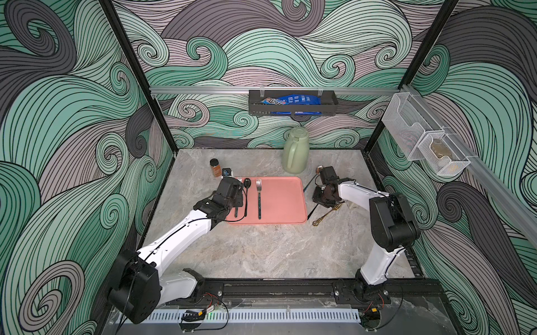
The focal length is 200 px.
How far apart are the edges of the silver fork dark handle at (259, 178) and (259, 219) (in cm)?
21.6
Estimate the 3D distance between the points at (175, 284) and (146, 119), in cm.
77.9
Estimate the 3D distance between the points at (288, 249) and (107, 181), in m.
0.74
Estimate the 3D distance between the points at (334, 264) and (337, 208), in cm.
25.1
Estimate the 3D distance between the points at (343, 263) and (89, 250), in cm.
90.8
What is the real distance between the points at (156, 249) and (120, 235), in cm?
49.9
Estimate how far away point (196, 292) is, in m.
0.65
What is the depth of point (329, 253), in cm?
84.9
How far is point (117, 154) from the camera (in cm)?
78.7
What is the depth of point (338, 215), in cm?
96.3
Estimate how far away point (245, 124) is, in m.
1.15
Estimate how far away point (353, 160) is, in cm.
119.9
